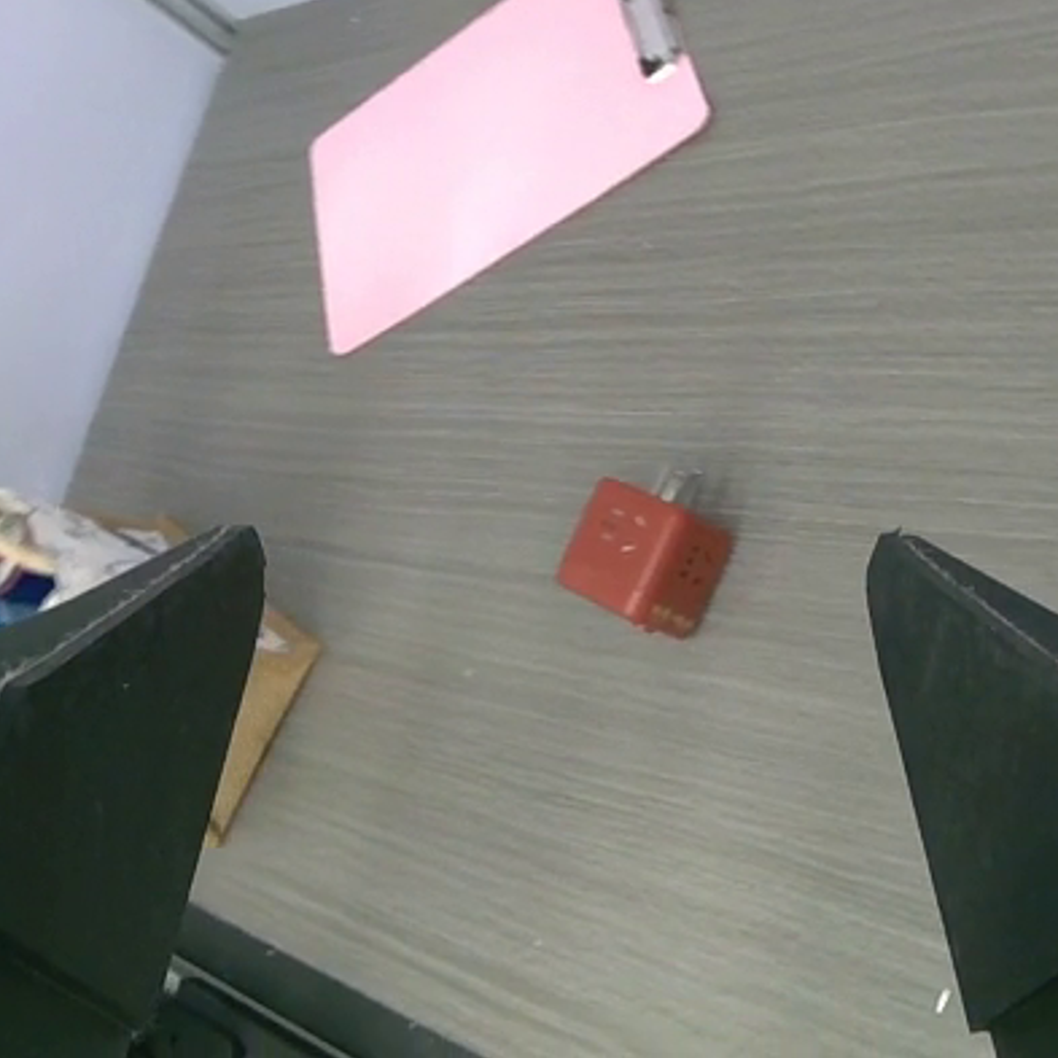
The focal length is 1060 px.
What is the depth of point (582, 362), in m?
0.619
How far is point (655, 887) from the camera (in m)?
0.488
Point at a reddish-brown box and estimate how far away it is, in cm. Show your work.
Pixel: (644, 558)
Edges: (580, 525), (713, 591)
Span in the image = √((713 − 580)² + (591 − 525)²) = 148 px
Physical span ≈ 7.2 cm
Depth = focal length × physical span ÷ span in the image = 1060 × 7.2 ÷ 148 = 51.6 cm
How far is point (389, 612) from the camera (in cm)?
63.6
